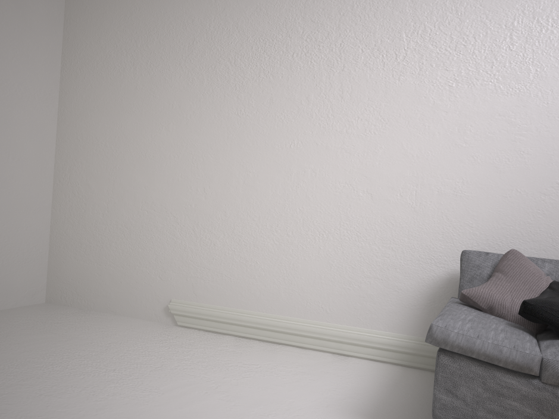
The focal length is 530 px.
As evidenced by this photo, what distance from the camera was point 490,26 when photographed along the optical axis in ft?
10.1

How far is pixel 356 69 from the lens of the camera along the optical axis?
3401 mm

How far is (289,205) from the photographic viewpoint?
356 cm

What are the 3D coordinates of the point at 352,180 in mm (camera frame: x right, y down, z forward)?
(469, -186, 3395)

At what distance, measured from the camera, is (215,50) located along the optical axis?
3827 mm

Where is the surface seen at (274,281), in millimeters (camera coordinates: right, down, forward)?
(-36, 490, 3594)

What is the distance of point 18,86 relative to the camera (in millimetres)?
4057

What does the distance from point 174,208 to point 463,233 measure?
2.05 meters

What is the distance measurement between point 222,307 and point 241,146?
3.75ft

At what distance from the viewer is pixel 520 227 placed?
299cm

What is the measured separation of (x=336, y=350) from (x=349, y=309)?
28 cm

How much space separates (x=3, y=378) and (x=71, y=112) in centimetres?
242

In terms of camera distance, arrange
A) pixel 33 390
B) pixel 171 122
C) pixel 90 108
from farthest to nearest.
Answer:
1. pixel 90 108
2. pixel 171 122
3. pixel 33 390

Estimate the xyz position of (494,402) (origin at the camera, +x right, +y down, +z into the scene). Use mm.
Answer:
(812, 727, 1959)

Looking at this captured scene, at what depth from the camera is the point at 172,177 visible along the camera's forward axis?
3.94m

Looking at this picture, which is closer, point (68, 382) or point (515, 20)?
point (68, 382)

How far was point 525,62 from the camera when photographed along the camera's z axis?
3.00 meters

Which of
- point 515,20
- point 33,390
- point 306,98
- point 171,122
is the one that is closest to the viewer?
point 33,390

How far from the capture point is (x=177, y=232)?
3914mm

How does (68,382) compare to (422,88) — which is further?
(422,88)

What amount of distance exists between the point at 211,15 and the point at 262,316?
2.18 meters

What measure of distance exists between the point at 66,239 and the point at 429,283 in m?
2.89

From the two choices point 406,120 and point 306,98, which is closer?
point 406,120
